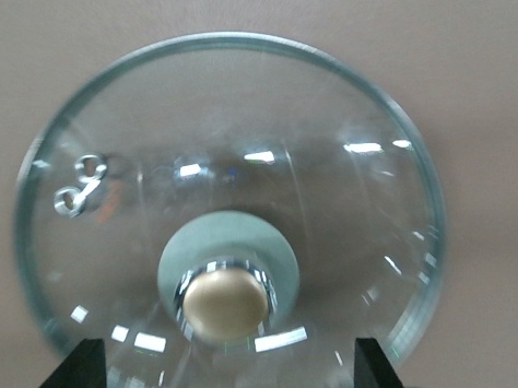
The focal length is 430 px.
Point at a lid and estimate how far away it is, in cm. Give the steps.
Location: (234, 151)
Endpoints: (13, 233), (445, 233)
Size in pixels = 445 - 13 = 432 px
Physical size ≈ 24.0 cm
Depth = focal length · physical size / size in pixels = 430 · 24.0 / 432 = 23.9 cm
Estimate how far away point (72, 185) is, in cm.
22.5
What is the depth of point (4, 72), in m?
0.210
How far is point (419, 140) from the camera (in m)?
0.225
